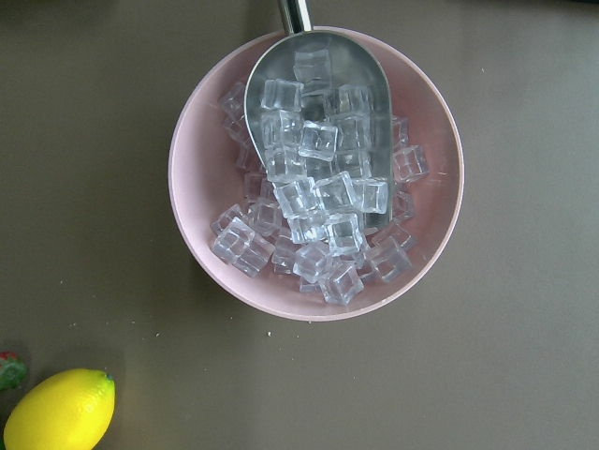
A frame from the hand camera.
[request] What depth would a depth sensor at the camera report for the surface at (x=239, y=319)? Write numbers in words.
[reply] fifteen inches
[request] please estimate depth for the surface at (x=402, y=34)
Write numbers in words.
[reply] sixteen inches
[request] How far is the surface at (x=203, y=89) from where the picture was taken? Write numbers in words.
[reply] twelve inches
